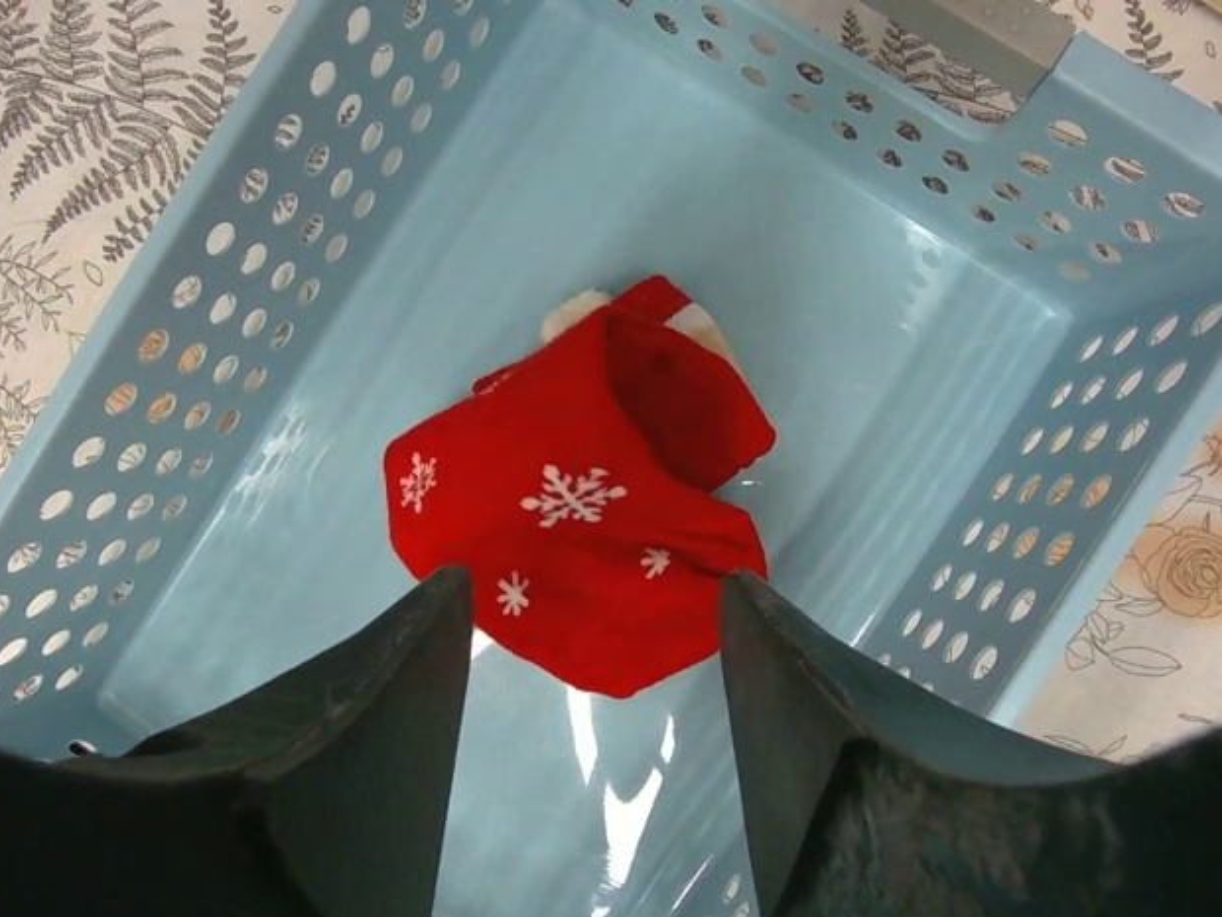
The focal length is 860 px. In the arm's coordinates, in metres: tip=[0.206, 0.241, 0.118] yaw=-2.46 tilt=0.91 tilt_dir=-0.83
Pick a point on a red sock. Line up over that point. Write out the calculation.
Red sock: at (584, 513)
Where the gripper would land: (617, 563)
Error right in the image ≈ -0.006 m
Error up in the image ≈ 0.013 m
Image right, in the arm's axes = (cos(yaw), sin(yaw)) = (cos(-2.46), sin(-2.46)) = (-0.777, -0.630)
Image up, in the arm's axes = (-sin(yaw), cos(yaw)) = (0.630, -0.777)
Move = error right × image right + error up × image up = -0.006 × (-0.777, -0.630) + 0.013 × (0.630, -0.777) = (0.013, -0.006) m
Goal = tip + move = (0.206, 0.241) + (0.013, -0.006) = (0.219, 0.235) m
Distance to move = √(0.013² + (-0.006)²) = 0.014 m
Lined up before the move (within 0.02 m)? 0.014 < 0.02, so yes
